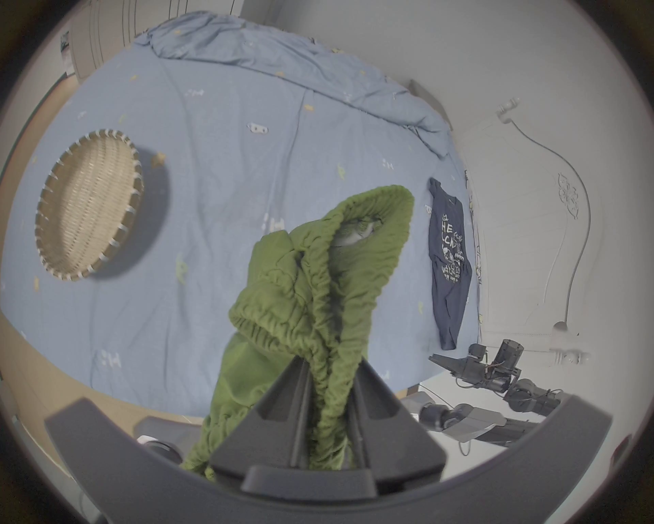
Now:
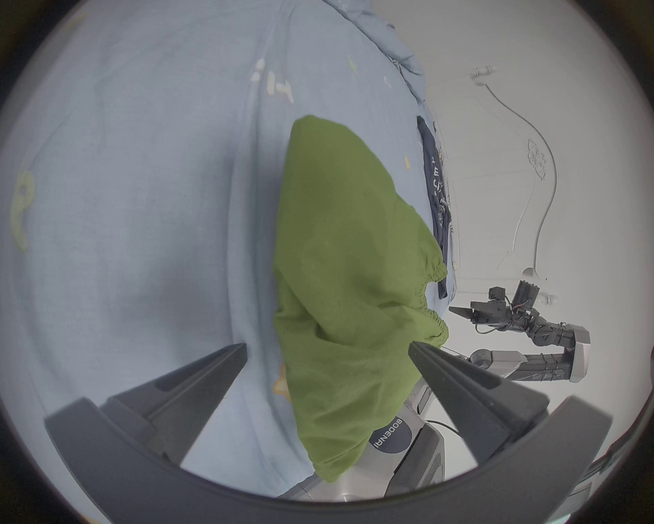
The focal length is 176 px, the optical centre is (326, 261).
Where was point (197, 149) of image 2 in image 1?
[244, 261]
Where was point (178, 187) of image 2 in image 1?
[238, 275]
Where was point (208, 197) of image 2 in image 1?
[247, 278]
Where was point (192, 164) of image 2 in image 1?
[242, 267]
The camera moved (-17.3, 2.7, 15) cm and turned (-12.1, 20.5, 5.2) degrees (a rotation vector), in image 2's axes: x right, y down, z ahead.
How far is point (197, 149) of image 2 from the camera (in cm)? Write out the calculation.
In image 1: (244, 261)
Lens distortion: too large to triangulate
Depth ≈ 7.7 cm
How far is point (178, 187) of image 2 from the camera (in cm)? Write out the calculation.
In image 1: (238, 275)
Lens distortion: too large to triangulate
Depth ≈ 7.2 cm
